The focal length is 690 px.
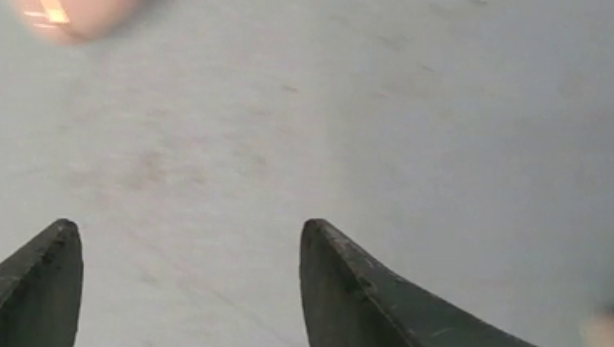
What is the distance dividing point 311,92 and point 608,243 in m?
0.102

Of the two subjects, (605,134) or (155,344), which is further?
(155,344)

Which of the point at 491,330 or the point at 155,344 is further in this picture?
the point at 155,344

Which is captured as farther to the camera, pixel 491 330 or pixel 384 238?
pixel 384 238

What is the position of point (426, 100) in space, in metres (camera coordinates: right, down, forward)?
(0.036, -0.023, 0.226)

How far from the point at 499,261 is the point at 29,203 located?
163mm

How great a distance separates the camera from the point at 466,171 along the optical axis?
230 mm

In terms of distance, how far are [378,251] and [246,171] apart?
51 millimetres

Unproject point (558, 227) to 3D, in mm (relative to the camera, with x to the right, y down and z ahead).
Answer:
(76, 16, 231)

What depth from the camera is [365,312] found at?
3.82 inches

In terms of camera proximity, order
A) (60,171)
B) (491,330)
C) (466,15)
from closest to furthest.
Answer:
(491,330) → (466,15) → (60,171)

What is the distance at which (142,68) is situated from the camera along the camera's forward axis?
0.231 meters

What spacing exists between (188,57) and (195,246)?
66 millimetres

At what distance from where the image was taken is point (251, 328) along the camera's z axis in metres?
0.246

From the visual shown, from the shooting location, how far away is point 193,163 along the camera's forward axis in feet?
0.775

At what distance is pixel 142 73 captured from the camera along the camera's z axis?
0.231 m

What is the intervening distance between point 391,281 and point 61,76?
0.549ft

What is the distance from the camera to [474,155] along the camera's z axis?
0.750ft

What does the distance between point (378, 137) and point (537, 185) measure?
0.165 feet

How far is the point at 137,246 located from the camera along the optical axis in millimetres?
244

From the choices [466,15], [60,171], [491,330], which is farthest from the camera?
[60,171]

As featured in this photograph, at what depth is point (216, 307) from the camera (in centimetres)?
24.6

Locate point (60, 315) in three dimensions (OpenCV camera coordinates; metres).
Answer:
(-0.046, 0.027, 0.124)
